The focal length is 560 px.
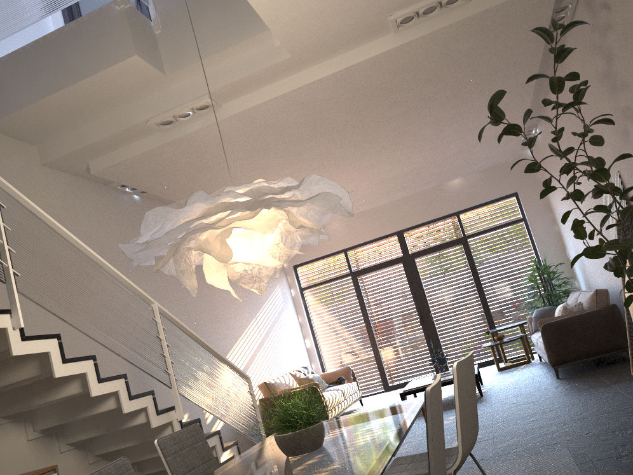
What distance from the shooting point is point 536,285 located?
30.0 feet

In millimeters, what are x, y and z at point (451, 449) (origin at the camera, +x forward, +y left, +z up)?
(2832, -694, -1090)

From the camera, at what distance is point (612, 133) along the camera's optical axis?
545 cm

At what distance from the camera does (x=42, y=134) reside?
530cm

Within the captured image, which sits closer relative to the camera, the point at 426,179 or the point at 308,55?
the point at 308,55

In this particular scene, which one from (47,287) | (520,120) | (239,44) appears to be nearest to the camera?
(47,287)

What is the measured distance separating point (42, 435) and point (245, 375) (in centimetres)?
210

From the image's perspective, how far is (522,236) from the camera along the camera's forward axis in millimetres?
10384

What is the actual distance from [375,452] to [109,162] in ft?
14.7

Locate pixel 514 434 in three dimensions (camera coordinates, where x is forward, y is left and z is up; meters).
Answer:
(4.68, -1.68, -1.67)

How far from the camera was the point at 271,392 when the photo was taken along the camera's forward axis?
7862mm

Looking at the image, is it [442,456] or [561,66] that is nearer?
[442,456]

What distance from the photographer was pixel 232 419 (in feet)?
17.5

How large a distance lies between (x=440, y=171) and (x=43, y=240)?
276 inches

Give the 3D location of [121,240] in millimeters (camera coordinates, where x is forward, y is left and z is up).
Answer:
(6310, 2179, -31)

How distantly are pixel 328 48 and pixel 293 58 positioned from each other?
314 millimetres

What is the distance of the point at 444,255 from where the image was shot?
10742mm

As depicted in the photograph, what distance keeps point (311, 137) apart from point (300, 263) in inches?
211

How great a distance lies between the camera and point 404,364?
10.7 meters

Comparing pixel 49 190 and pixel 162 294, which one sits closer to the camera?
pixel 49 190

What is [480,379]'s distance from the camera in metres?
8.10

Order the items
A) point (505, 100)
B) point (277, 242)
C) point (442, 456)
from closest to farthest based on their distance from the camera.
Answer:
point (442, 456)
point (277, 242)
point (505, 100)

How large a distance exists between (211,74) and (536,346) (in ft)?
20.8
